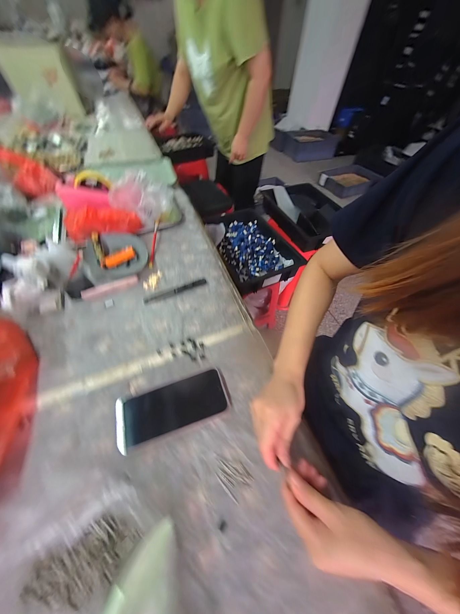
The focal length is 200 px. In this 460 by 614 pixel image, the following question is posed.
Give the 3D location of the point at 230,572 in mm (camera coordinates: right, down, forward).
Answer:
(0, 293, 224)

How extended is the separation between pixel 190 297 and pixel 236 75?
38.12 inches

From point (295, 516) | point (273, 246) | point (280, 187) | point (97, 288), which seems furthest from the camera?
point (280, 187)

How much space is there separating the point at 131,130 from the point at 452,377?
5.131 ft

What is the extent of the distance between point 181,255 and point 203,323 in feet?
0.69

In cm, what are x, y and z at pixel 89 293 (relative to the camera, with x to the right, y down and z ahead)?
(-29.6, -2.8, 42.9)

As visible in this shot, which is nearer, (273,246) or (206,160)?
(273,246)

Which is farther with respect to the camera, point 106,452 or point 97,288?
point 97,288

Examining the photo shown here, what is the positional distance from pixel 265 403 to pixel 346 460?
173mm

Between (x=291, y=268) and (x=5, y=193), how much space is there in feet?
2.85

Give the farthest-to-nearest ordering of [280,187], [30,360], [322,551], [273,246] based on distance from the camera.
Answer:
[280,187], [273,246], [30,360], [322,551]

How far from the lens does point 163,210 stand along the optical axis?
1.834 ft

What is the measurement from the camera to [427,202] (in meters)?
0.17

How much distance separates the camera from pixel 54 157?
2.753ft

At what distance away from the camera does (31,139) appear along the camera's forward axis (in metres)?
0.87

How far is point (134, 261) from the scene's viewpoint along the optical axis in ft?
1.63

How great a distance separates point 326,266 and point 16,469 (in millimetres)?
523

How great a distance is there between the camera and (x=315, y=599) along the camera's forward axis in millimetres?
214

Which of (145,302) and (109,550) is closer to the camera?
(109,550)

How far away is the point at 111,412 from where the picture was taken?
308 mm

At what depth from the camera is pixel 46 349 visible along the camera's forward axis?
371 mm

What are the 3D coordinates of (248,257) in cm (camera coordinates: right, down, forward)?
(7.8, -20.9, 85.9)

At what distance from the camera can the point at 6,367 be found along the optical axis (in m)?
0.31
